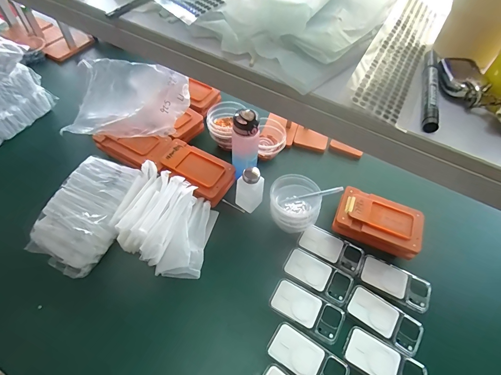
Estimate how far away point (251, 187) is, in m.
0.704
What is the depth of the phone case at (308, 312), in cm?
62.2
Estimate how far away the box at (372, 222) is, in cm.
71.3
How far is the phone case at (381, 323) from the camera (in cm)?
61.5
